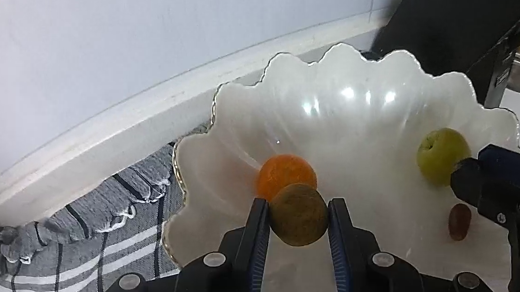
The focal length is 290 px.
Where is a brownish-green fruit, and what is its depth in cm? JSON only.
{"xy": [297, 206], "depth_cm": 10.9}
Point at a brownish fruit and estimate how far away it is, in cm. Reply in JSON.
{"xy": [459, 217], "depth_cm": 19.7}
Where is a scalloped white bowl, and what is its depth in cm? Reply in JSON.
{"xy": [356, 117], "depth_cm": 26.9}
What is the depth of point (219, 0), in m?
0.22
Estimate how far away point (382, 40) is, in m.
0.33
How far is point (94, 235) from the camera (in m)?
0.20
